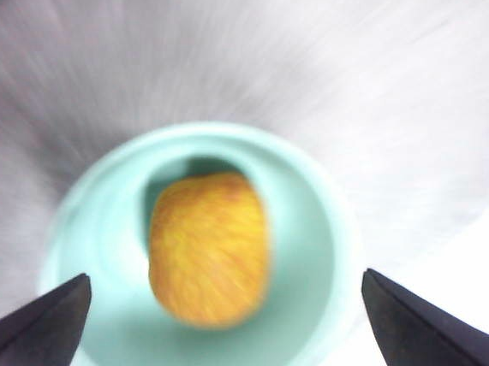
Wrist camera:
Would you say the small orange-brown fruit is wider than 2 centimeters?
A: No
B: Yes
B
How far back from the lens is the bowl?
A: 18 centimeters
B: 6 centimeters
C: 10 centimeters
A
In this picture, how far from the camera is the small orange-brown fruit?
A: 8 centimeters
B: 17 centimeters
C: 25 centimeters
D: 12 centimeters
B
